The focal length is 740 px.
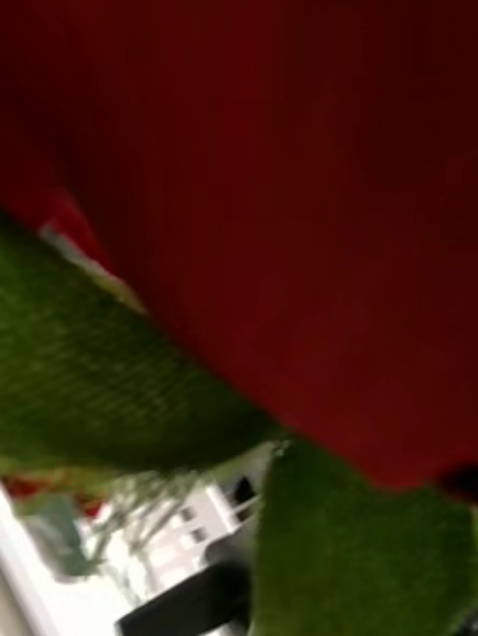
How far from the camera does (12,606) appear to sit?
0.533m

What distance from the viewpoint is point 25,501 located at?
590 mm

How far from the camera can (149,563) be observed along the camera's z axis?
76.4 centimetres

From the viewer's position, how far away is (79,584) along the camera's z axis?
63.0 cm

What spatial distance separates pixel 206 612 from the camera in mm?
345
